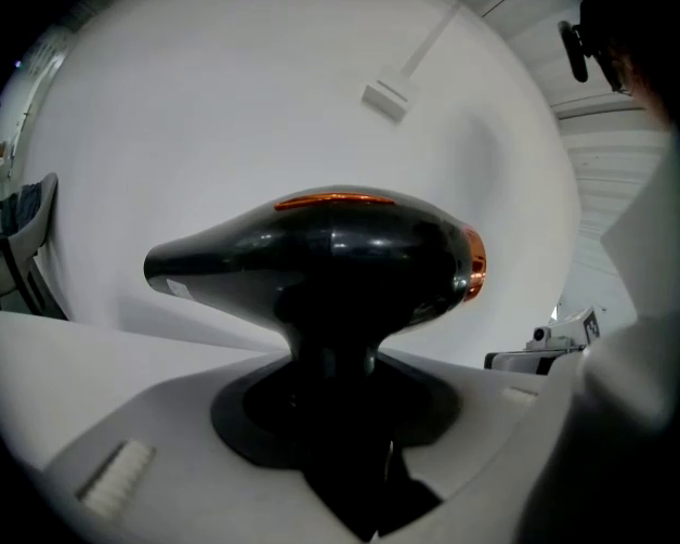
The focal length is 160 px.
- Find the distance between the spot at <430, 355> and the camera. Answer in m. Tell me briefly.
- The spot at <430, 355> is at a depth of 0.426 metres.
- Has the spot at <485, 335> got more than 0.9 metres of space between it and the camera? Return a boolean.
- False
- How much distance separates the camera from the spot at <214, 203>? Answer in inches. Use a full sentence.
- The spot at <214, 203> appears at a camera distance of 9.7 inches.
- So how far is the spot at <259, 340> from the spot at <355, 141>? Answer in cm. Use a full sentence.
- The actual distance between the spot at <259, 340> and the spot at <355, 141> is close to 46.3 centimetres.
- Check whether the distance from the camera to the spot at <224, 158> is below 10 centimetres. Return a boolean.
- False
